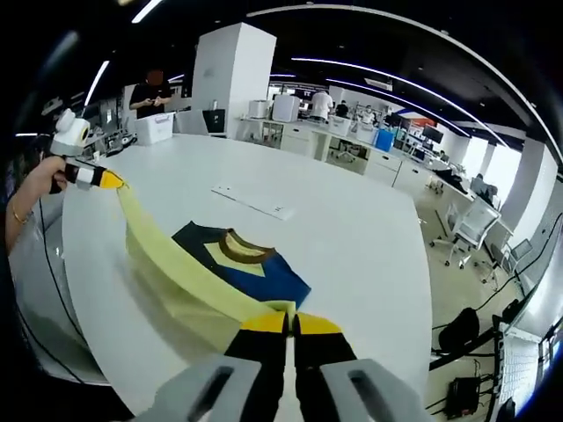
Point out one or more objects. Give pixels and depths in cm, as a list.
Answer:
- white paper strip (255, 202): 55.4 cm

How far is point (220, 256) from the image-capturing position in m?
0.367

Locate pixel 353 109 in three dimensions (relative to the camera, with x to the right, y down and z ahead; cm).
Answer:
(224.3, -409.5, 527.3)

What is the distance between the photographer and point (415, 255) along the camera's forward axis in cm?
46.4

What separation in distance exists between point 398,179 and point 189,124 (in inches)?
97.71

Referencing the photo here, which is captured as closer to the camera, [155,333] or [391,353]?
[155,333]

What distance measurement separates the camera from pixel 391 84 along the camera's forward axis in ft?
12.275

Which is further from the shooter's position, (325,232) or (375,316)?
(325,232)

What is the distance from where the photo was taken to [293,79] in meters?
5.178

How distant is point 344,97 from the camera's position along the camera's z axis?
5270 millimetres

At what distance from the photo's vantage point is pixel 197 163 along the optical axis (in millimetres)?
755

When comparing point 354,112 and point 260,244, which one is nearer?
point 260,244

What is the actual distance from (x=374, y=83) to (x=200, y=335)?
6700 mm

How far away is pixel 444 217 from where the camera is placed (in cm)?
235.3

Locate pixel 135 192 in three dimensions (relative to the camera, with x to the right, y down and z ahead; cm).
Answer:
(-58.9, -13.0, 51.7)

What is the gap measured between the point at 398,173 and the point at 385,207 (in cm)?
159.3

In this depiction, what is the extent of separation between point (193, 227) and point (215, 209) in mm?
96

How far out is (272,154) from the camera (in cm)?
96.5
